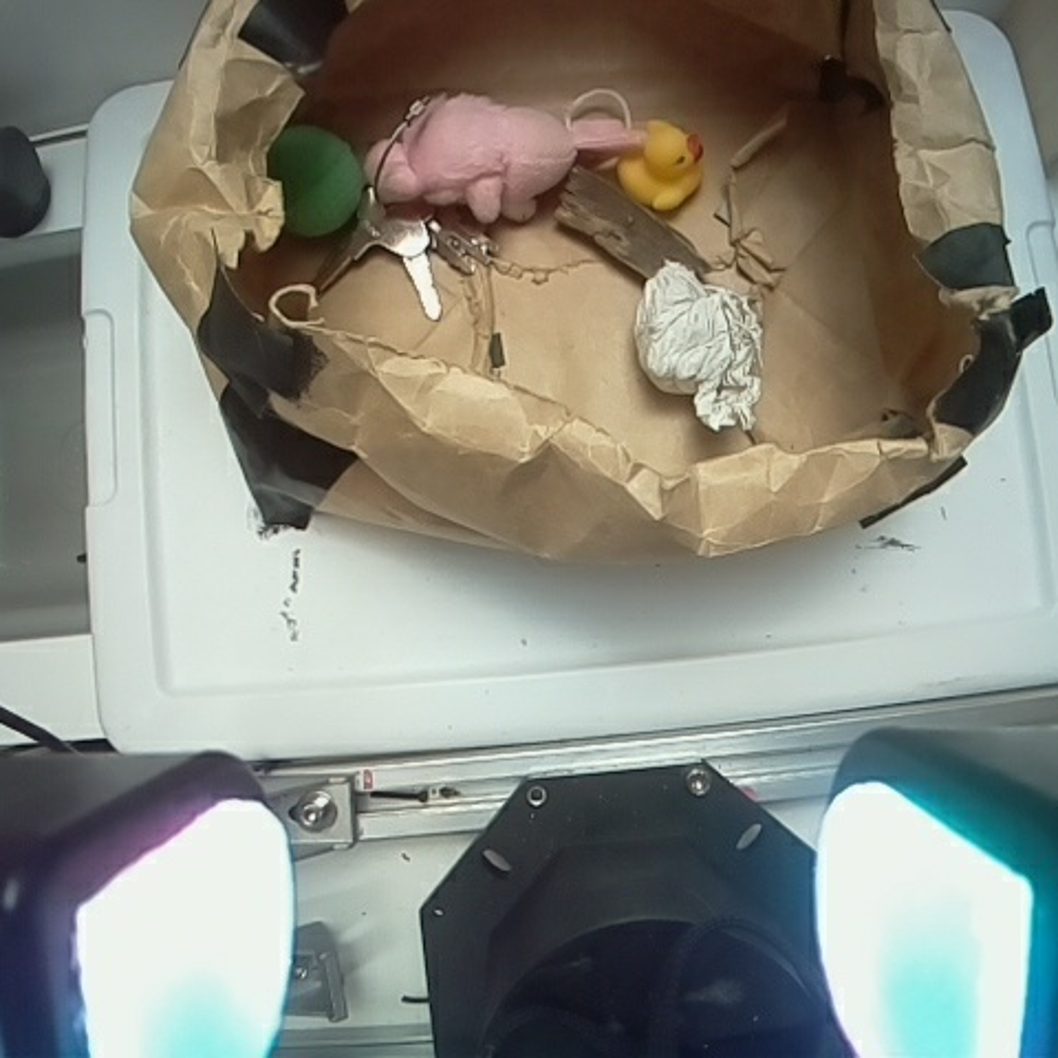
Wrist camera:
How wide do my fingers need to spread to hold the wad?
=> I'd say 45 millimeters.
